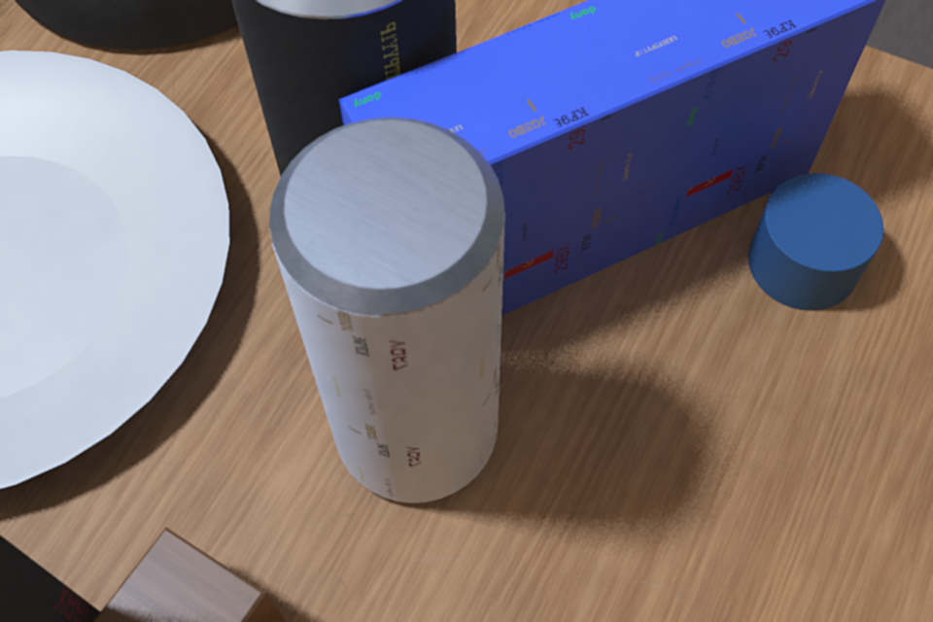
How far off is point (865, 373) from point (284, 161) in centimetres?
20.8

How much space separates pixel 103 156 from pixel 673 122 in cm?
21.1

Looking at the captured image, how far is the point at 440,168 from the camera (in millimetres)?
248

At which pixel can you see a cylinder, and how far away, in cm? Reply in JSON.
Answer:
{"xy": [814, 241], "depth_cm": 36.2}

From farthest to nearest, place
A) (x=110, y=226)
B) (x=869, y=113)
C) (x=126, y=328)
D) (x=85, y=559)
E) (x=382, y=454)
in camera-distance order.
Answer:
(x=869, y=113) > (x=110, y=226) > (x=126, y=328) > (x=85, y=559) > (x=382, y=454)

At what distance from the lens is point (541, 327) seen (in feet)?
1.244

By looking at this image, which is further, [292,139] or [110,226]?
[110,226]

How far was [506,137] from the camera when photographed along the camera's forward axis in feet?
0.991

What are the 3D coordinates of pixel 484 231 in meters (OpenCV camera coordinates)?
(0.004, -0.017, 0.241)

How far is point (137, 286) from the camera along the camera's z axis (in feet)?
1.250

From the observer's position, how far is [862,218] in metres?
0.366

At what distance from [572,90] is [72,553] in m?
0.209

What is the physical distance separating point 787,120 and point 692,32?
0.061 meters

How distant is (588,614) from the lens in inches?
13.09

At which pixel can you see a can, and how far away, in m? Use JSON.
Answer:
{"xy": [397, 298], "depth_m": 0.234}

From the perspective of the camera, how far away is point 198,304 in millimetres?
365

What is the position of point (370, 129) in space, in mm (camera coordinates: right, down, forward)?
(-22, -42, 253)

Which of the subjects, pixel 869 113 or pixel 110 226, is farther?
pixel 869 113

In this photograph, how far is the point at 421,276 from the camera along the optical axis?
0.769ft
